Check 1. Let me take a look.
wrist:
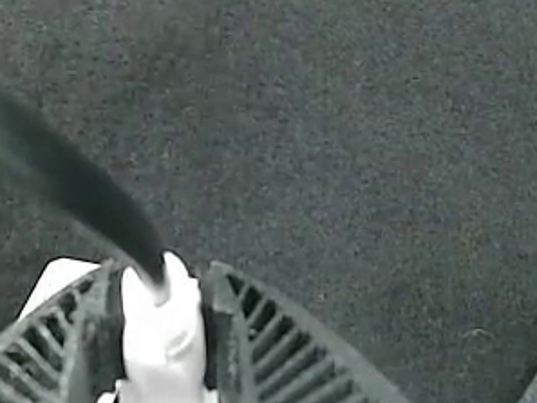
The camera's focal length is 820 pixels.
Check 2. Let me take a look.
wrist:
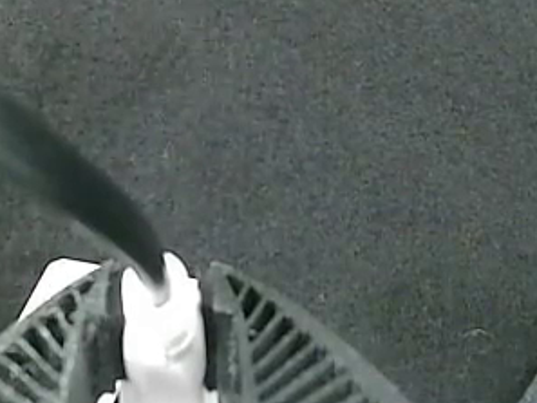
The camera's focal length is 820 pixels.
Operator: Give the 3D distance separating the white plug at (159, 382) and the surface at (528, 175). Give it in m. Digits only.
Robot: 0.144
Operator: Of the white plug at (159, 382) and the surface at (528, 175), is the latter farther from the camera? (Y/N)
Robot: Y
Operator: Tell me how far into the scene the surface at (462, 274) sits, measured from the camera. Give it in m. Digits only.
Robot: 0.219
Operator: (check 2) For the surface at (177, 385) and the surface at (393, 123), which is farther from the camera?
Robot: surface at (393, 123)
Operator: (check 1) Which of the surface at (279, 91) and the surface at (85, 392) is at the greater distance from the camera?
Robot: surface at (279, 91)
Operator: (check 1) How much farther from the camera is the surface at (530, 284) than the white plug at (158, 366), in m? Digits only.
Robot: 0.099
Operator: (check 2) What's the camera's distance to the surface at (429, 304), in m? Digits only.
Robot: 0.216
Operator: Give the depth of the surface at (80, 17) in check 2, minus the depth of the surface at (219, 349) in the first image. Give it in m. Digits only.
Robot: 0.136
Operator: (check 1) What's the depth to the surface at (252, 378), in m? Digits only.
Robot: 0.106
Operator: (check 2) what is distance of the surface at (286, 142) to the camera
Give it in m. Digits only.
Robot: 0.237
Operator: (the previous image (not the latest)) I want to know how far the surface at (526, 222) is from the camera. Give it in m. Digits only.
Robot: 0.224
